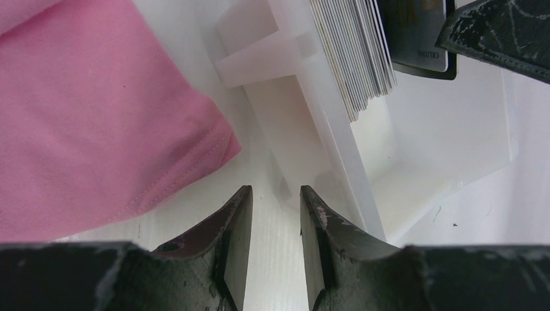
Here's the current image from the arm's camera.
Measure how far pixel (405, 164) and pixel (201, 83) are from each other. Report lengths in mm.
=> Approximately 168 mm
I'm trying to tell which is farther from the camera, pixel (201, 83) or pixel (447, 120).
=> Pixel (447, 120)
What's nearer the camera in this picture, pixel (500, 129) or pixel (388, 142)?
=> Pixel (500, 129)
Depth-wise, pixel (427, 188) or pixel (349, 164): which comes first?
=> Pixel (349, 164)
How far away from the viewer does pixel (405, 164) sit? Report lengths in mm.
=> Approximately 225 mm
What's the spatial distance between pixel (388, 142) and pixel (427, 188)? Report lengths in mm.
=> Approximately 44 mm
